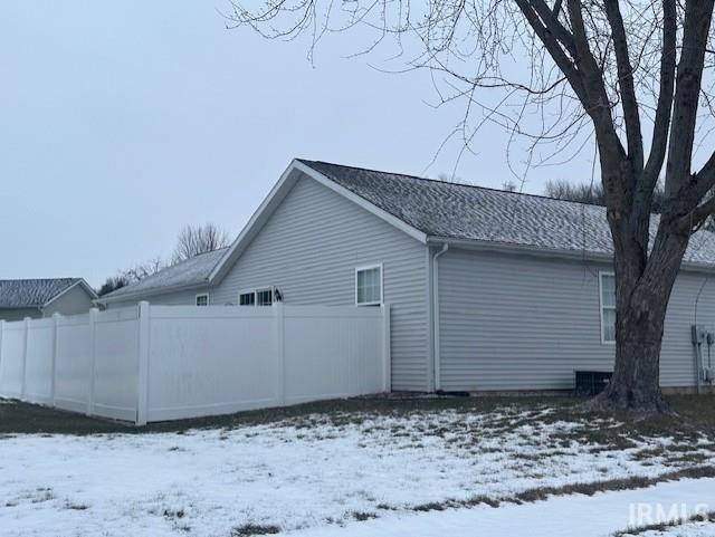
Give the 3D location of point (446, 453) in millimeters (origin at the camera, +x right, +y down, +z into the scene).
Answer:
(990, 2067, 9234)

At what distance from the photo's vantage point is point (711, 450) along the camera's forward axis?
383 inches

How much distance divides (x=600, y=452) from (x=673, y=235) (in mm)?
3868

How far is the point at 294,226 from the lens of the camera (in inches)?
780

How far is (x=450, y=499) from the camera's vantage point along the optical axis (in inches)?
273

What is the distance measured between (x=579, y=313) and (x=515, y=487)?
36.9 feet

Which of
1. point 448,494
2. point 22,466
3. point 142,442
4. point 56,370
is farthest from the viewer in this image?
point 56,370

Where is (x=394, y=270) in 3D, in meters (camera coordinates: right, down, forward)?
(0.75, 0.04, 16.53)

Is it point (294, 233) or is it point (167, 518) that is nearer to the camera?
point (167, 518)

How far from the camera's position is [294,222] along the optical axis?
19.8 meters

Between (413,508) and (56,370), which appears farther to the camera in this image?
(56,370)

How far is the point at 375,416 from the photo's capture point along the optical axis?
1250cm

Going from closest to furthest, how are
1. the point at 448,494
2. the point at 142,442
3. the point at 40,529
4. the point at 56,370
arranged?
the point at 40,529
the point at 448,494
the point at 142,442
the point at 56,370

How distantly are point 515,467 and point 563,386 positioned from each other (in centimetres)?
963

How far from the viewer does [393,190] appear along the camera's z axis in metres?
18.7

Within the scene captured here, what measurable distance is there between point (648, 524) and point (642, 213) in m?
6.74

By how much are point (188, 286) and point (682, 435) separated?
16943 mm

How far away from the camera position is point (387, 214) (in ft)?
52.9

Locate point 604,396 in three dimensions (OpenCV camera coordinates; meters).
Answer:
(3.56, 1.85, 11.92)

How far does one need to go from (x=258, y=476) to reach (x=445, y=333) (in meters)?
8.18

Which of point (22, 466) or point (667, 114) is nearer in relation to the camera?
point (22, 466)

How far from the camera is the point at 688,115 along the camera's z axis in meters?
11.7

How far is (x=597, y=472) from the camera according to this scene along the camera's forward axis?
8281mm
